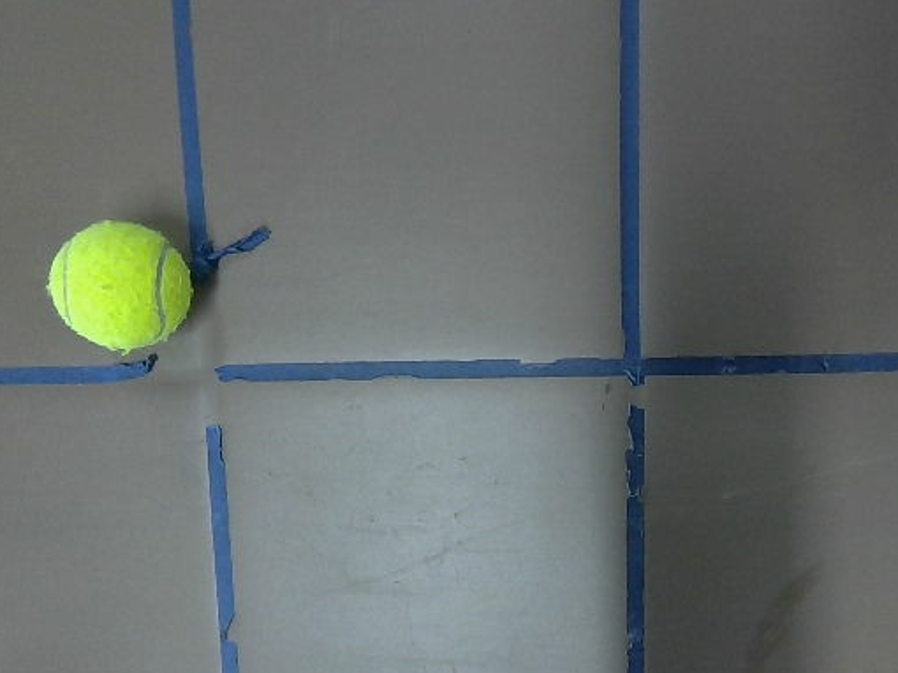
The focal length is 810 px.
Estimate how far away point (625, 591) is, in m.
0.47
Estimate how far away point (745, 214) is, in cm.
43.7
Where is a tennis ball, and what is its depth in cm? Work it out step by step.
Position in the image: (118, 286)
Edges: (76, 330), (166, 239)
Size in the image = √((166 - 76)² + (330 - 239)²) = 128 px
Actual size ≈ 6.4 cm
Distance from the camera = focal length · actual size / size in the image = 810 · 6.4 / 128 = 40.5 cm
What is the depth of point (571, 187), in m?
0.44
